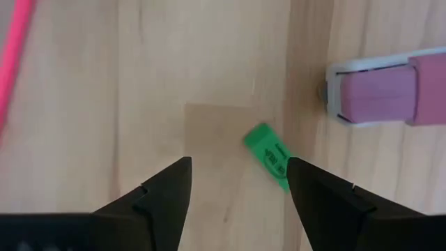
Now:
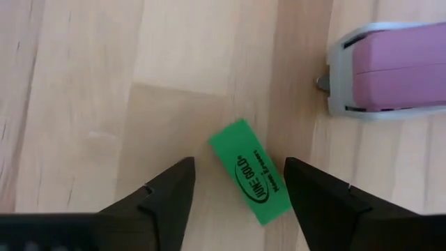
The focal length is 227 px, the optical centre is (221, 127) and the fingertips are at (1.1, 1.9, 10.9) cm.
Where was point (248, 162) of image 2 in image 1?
[273, 153]
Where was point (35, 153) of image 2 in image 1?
[127, 154]
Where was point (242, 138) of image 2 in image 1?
[265, 136]
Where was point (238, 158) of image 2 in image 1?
[265, 151]
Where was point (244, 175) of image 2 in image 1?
[271, 161]
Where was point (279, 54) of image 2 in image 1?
[291, 72]
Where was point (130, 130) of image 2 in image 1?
[187, 135]
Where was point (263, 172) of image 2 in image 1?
[283, 159]
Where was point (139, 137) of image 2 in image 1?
[194, 139]
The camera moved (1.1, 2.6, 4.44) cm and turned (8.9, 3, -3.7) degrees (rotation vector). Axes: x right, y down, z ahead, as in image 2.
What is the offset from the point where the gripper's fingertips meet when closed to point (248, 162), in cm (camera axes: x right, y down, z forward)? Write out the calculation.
In image 1: (273, 153)
Lens distortion: small
Without the rotation = (273, 153) rotated by (-8.9, -3, 3.7) degrees = (259, 192)
Disparity in y = 192 - 162 = 30 px
Pixels from centre = 192 - 127 = 65 px
Depth = (focal length * move down - pixels from centre * move ahead) / disparity = (227 * 2.6 - 65 * 4.44) / 30 = (590.2 - 288.6) / 30 = 301.6 / 30 = 10.1 cm
Right of the camera = (x - centre x) * depth / focal length = (248 - 221) * 10.1 / 227 = 1.2 cm
Down from the camera = (y - centre y) * depth / focal length = (162 - 127) * 10.1 / 227 = 1.6 cm
Offset = (right, down, depth) - fingertips = (1.2, 1.6, 10.1) - (1.1, 1.9, 10.9) = (0.1, -0.3, -0.8) cm
Between the fingers? yes
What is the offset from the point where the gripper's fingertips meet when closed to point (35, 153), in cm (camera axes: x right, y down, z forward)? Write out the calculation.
In image 1: (127, 154)
Lens distortion: small
Without the rotation = (127, 154) rotated by (-8.9, -3, 3.7) degrees = (107, 185)
Disparity in x = 107 - 35 = 72 px
Pixels from centre = 107 - 221 = -114 px
Depth = (focal length * move right - pixels from centre * move ahead) / disparity = (227 * 1.1 - (-114) * 4.44) / 72 = (249.7 - (-506.16)) / 72 = 755.86 / 72 = 10.5 cm
Right of the camera = (x - centre x) * depth / focal length = (35 - 221) * 10.5 / 227 = -8.6 cm
Down from the camera = (y - centre y) * depth / focal length = (153 - 127) * 10.5 / 227 = 1.2 cm
Offset = (right, down, depth) - fingertips = (-8.6, 1.2, 10.5) - (1.1, 1.9, 10.9) = (-9.7, -0.7, -0.4) cm
Between the fingers? no
